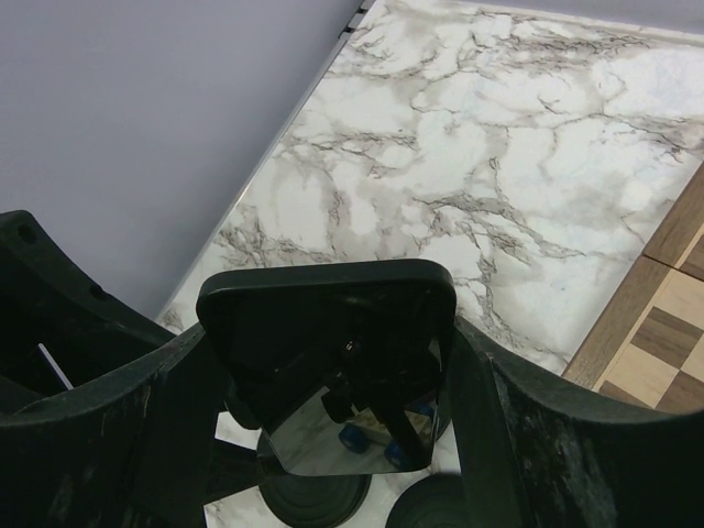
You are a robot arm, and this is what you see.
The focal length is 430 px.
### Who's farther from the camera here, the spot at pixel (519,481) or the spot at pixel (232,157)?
the spot at pixel (232,157)

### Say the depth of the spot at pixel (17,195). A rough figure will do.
39 centimetres

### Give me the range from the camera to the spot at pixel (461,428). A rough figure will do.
12 centimetres

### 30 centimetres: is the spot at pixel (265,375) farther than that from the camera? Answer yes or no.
no

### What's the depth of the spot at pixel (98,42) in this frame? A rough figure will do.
39 centimetres

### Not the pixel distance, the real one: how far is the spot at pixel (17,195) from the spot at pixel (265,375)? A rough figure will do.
40 centimetres

